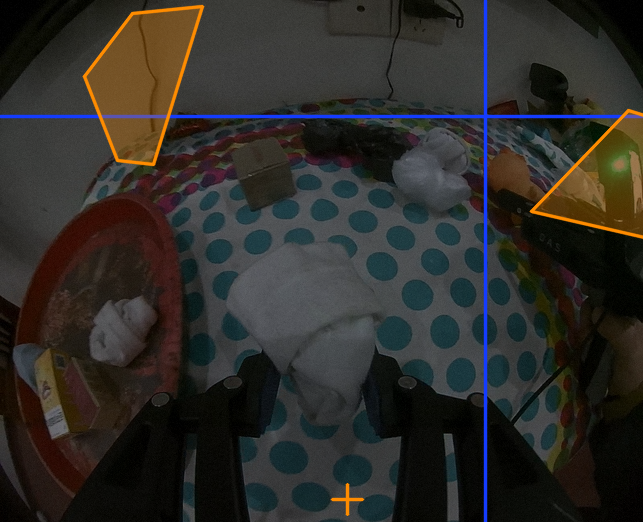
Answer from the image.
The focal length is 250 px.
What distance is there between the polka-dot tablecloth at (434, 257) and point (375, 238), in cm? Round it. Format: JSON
{"estimate_cm": 5}
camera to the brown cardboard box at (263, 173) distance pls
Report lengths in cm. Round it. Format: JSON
{"estimate_cm": 18}
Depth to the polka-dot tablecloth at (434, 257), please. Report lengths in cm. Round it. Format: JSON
{"estimate_cm": 19}
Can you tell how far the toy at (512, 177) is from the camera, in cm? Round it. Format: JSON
{"estimate_cm": 17}
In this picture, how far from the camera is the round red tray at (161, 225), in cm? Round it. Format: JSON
{"estimate_cm": 17}
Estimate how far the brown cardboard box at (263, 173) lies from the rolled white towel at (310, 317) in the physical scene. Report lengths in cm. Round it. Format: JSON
{"estimate_cm": 14}
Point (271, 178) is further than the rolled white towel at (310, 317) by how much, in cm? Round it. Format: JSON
{"estimate_cm": 10}
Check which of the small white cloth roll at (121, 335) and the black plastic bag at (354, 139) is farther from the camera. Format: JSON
{"estimate": "black plastic bag"}
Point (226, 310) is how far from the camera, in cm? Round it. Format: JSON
{"estimate_cm": 17}
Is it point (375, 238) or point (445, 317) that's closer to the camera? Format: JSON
{"estimate": "point (445, 317)"}
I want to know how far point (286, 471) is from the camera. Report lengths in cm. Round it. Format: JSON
{"estimate_cm": 12}
